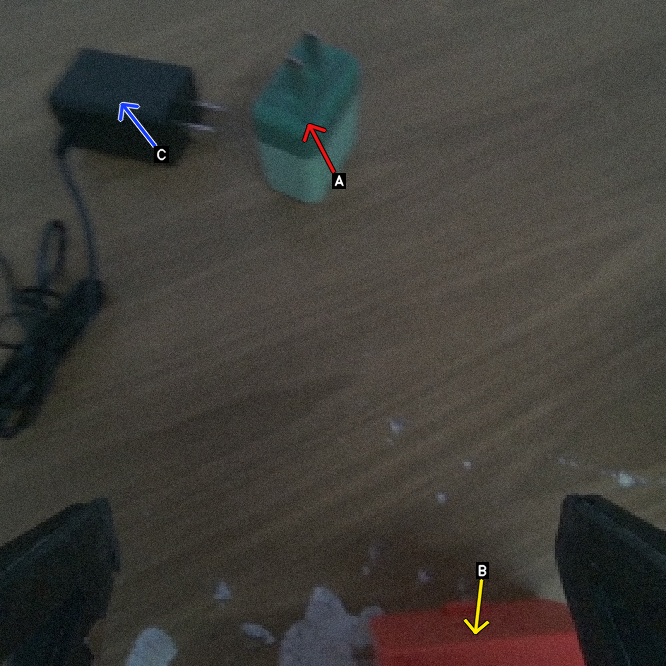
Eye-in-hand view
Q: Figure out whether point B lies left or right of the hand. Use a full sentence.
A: The side of the gripper that point B is on is the right.
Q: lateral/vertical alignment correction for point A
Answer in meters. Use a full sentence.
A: For the TCP to aim directly at point A, the required in-plane correction is 0.009 meters to the left and 0.058 meters up.
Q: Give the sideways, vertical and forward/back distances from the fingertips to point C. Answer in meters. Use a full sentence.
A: I can touch point C with my fingertips by moving 0.081 meters to the left, 0.064 meters up and 0.154 meters forward.
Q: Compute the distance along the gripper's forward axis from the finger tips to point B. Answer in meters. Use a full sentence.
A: Along the tool axis, point B sits beyond the tool tip by 0.019 meters.
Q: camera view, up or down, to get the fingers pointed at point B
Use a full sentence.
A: Judging by the wrist camera, the tool tip reaches alignment with point B by moving down.
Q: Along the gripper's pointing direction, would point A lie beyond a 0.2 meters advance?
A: No
